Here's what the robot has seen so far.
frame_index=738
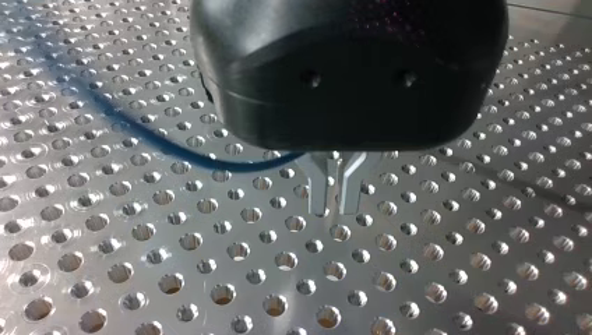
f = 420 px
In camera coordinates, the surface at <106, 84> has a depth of 24.6cm.
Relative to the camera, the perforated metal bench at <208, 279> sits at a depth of 16.4cm.
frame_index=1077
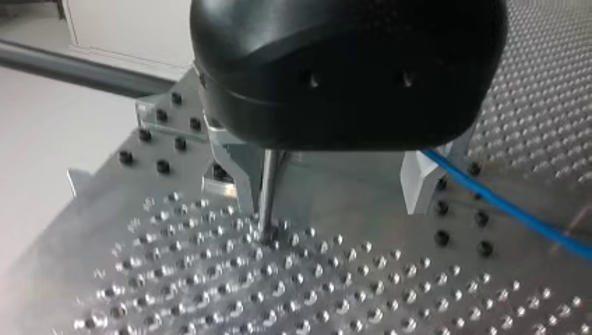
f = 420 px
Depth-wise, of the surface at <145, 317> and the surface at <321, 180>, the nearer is the surface at <145, 317>.
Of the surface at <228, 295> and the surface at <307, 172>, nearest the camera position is the surface at <228, 295>.
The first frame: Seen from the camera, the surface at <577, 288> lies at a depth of 17.6cm.
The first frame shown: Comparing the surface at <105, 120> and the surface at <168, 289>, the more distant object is the surface at <105, 120>.
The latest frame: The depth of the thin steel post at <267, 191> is 25.9cm.
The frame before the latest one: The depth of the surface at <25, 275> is 15.8cm.
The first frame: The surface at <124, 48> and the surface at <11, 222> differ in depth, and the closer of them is the surface at <11, 222>.
